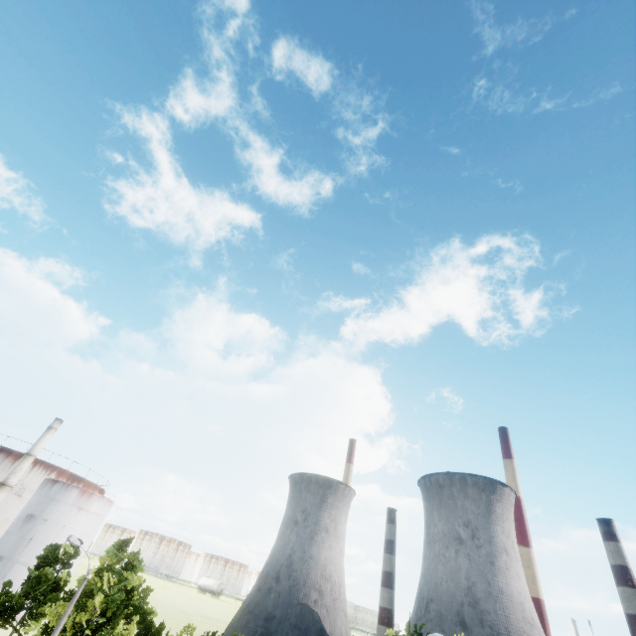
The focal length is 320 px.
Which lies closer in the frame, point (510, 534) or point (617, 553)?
point (617, 553)

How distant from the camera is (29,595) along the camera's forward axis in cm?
2892

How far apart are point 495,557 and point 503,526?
801 cm

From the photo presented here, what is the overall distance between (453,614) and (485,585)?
28.9ft

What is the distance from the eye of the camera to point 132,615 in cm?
2684

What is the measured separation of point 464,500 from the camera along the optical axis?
78.4 meters

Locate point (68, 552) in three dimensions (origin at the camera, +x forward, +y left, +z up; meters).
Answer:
(31.53, 24.78, -23.21)

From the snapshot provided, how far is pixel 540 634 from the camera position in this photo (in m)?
62.8

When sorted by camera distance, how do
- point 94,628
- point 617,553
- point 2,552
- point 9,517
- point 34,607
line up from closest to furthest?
1. point 94,628
2. point 34,607
3. point 2,552
4. point 617,553
5. point 9,517

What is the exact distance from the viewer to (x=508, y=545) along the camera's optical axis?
2876 inches

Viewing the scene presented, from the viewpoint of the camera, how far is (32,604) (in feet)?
96.9

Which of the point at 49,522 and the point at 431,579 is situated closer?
the point at 49,522

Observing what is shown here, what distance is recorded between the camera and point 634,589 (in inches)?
2399

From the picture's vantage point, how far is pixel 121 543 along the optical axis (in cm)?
2541

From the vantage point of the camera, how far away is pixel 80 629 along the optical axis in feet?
71.8

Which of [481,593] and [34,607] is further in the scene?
[481,593]

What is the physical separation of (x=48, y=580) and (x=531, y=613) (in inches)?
3346

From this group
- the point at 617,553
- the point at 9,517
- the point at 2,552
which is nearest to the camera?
the point at 2,552

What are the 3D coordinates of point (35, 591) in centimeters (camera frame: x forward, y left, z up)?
(2914, 2591, -2509)

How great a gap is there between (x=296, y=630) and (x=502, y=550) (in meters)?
53.8

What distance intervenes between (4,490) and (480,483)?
95912 mm

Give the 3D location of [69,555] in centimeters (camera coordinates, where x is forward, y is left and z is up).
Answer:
(3127, 2448, -2330)

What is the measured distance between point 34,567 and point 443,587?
74.9m
